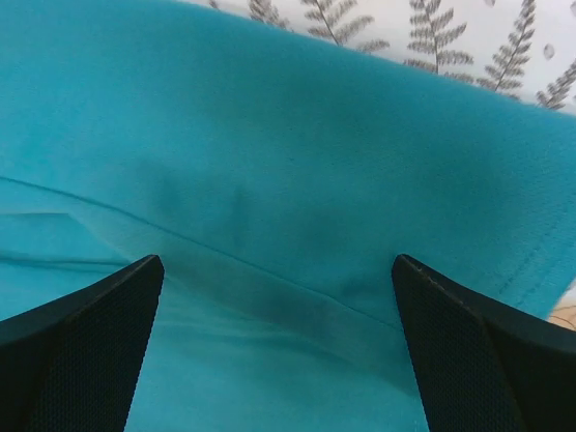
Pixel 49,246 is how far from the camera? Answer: 7.3 inches.
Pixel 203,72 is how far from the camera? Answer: 5.8 inches.
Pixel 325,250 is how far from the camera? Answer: 6.2 inches.
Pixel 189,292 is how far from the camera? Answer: 6.9 inches.
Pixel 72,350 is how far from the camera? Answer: 3.3 inches.
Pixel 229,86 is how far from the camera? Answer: 5.8 inches.
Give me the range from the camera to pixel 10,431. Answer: 2.6 inches.
